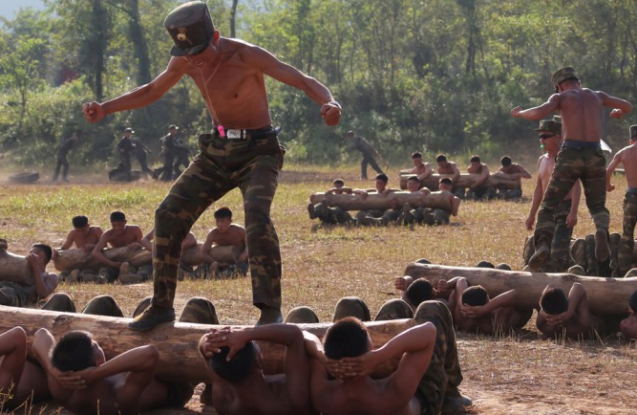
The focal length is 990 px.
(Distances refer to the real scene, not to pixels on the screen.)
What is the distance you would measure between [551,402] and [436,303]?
3.04 ft

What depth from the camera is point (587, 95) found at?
10121 mm

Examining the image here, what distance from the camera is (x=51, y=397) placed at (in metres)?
6.11

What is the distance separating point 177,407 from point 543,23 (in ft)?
125

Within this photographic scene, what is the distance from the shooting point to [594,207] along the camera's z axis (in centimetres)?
1020

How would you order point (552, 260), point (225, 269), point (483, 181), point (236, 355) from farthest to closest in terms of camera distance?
point (483, 181) → point (225, 269) → point (552, 260) → point (236, 355)

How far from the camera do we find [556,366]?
7009 millimetres

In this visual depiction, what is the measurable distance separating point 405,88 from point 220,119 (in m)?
37.7

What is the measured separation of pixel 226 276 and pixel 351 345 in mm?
7152

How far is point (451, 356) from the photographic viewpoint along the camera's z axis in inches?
229

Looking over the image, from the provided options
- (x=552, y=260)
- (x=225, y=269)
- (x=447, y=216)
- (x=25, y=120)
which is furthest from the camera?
(x=25, y=120)

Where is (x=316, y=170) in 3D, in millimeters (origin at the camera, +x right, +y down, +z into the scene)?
(-67, -1274, 34360)

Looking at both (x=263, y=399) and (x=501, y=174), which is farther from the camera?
(x=501, y=174)

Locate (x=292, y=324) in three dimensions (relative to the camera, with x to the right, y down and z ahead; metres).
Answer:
(-0.14, 0.64, 5.44)

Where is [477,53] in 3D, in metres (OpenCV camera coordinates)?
(8.60, -8.37, 53.91)

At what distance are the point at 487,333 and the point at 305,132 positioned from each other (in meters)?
33.3

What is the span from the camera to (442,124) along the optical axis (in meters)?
40.5

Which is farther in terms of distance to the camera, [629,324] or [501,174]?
[501,174]

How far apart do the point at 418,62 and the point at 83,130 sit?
1566cm

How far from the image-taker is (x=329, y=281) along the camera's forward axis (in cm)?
1160

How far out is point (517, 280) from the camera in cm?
864

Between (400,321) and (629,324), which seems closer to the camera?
(400,321)

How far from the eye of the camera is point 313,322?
21.1ft
